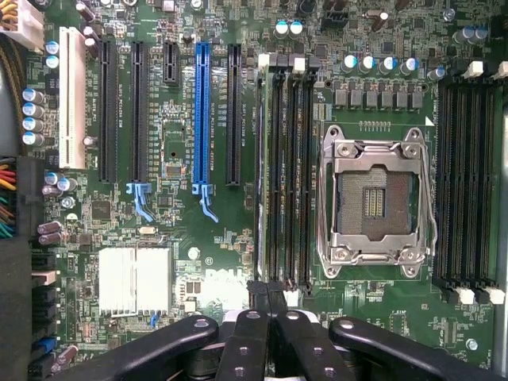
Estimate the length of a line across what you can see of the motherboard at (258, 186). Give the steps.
True size ≈ 30.6 cm
Edge pixels: (43, 186), (499, 186)
Size in pixels = 499 - 43 = 456 px
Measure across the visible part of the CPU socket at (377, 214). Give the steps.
True size ≈ 8.3 cm
Edge pixels: (377, 140), (377, 264)
Size in pixels = 264 - 140 = 124 px
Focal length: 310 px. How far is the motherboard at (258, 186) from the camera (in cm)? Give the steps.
Depth = focal length × true size / size in pixels = 310 × 30.6 / 456 = 20.8 cm
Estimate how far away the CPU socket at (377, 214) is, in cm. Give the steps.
Depth = focal length × true size / size in pixels = 310 × 8.3 / 124 = 20.8 cm
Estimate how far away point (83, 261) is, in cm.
20.6
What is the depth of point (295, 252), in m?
0.210
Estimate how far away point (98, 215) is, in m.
0.205
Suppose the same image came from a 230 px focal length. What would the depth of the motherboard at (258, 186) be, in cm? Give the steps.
Depth = focal length × true size / size in pixels = 230 × 30.6 / 456 = 15.4 cm
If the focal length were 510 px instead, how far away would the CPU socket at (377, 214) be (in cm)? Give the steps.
Depth = focal length × true size / size in pixels = 510 × 8.3 / 124 = 34.1 cm
